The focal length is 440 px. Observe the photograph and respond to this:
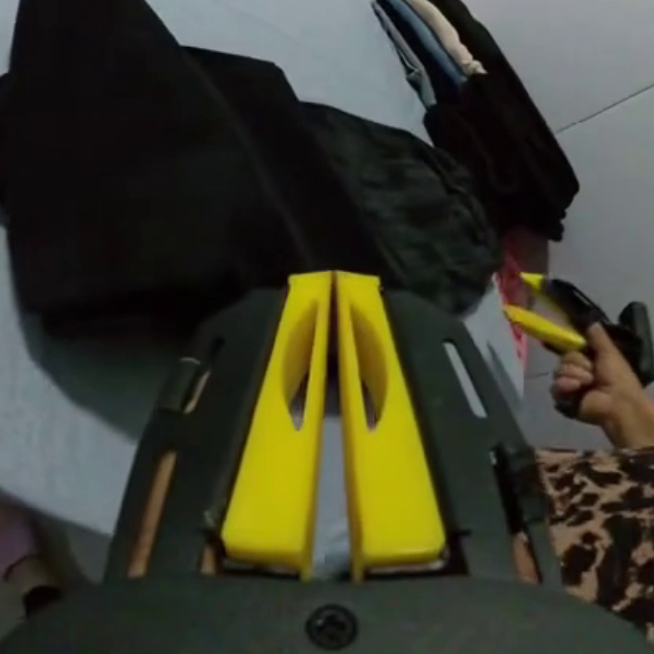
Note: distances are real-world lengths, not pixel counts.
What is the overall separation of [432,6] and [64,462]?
109.1 cm

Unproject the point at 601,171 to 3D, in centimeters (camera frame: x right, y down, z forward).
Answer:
(76.3, -41.7, 101.7)

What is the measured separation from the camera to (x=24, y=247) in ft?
0.70

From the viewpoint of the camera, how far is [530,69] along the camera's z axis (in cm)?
108.7

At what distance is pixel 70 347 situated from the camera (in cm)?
24.5

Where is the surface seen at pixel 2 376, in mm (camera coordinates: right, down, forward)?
(-184, 32, 209)

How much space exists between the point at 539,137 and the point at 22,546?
1.46 meters

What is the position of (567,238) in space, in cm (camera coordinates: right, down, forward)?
(69.1, -24.4, 112.2)

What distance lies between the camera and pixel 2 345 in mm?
213

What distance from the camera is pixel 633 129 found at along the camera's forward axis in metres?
0.93

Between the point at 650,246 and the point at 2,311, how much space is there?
1307 millimetres

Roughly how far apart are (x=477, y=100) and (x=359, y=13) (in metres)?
0.34

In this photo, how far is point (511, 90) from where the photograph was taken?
0.81m

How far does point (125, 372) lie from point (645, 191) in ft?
4.11

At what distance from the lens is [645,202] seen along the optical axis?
95.2 centimetres

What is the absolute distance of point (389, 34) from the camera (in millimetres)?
908

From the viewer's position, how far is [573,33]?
967 mm

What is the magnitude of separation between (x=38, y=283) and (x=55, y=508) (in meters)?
0.13
